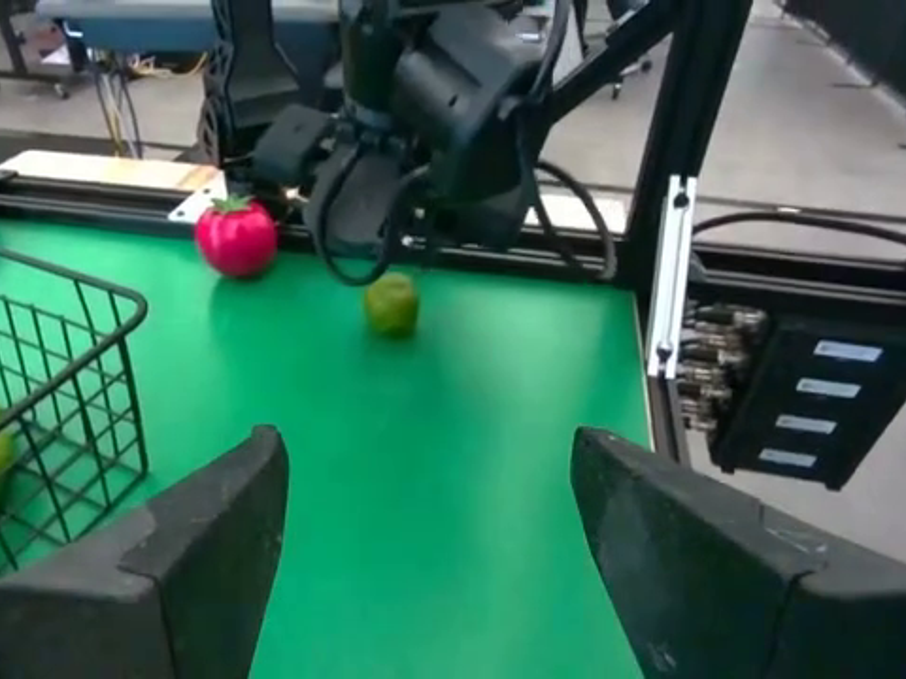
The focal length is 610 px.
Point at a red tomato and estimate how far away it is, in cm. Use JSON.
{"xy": [234, 225], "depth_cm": 52.4}
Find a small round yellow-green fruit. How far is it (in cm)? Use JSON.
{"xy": [391, 295], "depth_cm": 46.3}
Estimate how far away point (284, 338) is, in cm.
48.1
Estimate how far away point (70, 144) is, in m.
3.144
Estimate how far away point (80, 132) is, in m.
3.272
